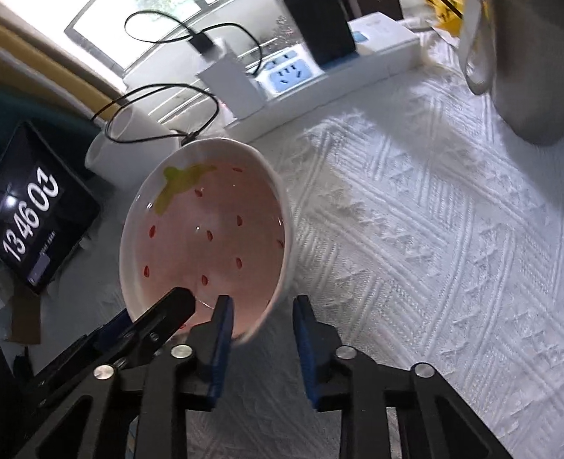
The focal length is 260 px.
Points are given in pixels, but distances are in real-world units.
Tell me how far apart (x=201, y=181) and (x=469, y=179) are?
0.171 metres

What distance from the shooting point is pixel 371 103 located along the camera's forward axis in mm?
177

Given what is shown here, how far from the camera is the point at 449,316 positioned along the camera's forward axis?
0.114 metres

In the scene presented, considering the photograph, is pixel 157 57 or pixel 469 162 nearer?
pixel 469 162

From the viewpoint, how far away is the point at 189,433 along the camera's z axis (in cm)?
14.6

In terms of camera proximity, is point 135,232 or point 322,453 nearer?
point 322,453

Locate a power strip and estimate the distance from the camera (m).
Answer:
[334,69], 0.172 m

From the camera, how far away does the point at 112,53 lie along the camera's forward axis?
1.209m

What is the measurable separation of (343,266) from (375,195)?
48 millimetres

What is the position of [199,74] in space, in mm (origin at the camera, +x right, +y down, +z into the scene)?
(-55, -107, 152)

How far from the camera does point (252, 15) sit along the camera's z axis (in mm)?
1197

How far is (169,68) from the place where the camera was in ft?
4.484

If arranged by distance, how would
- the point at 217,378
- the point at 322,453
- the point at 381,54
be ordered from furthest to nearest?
the point at 381,54
the point at 322,453
the point at 217,378

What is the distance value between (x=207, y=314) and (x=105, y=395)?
0.112 metres

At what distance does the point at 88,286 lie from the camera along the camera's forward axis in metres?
0.253

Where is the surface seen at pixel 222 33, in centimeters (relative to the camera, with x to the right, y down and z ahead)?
(-33.8, -120.2, 125.2)

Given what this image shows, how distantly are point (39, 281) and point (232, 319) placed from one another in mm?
409

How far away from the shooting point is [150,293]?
0.504 ft
